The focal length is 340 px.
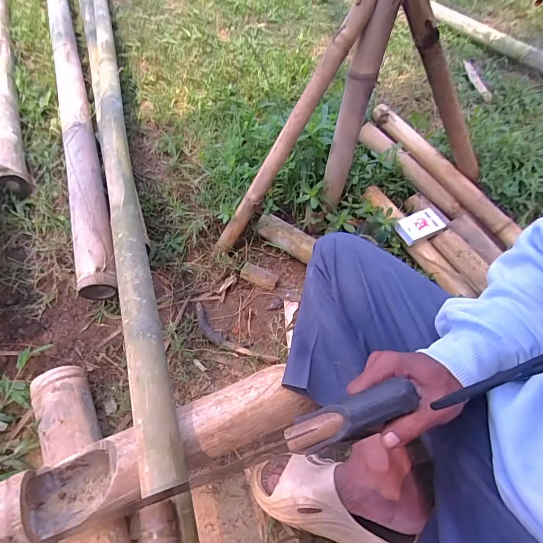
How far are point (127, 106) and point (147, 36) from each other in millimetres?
415

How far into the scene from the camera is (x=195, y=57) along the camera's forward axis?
3.941ft

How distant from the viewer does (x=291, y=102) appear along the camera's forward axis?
108.7cm

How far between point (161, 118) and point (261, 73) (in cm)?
36.7

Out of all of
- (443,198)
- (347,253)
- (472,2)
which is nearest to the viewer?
(347,253)

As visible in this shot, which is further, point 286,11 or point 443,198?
point 286,11

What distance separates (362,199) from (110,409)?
2.453 feet

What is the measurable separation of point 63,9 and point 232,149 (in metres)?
1.058

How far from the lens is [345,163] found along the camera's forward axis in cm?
83.8

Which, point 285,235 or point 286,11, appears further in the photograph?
point 286,11

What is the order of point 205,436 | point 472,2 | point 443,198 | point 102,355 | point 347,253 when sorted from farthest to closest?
point 472,2, point 443,198, point 102,355, point 347,253, point 205,436

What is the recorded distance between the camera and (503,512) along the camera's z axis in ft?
1.037

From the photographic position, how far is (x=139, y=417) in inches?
17.02

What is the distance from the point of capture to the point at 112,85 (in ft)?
3.012

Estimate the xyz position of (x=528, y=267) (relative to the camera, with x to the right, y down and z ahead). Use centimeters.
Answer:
(27.2, -0.4, 38.0)

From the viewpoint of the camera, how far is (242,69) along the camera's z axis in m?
1.129

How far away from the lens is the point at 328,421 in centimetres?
31.5

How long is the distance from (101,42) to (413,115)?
0.987m

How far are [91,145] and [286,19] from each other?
3.191 feet

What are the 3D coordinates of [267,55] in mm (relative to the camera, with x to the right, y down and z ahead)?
(-19, -762, 1225)

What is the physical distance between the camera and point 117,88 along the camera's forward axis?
36.68 inches

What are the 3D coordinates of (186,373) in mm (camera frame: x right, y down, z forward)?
(-172, 206, 680)

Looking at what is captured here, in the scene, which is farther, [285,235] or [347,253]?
[285,235]
